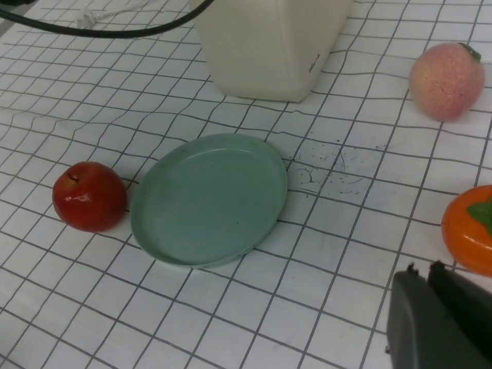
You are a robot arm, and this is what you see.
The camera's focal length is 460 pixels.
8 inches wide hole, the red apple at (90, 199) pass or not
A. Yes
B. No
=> A.
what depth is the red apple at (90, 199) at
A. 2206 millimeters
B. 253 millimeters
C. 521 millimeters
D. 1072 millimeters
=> C.
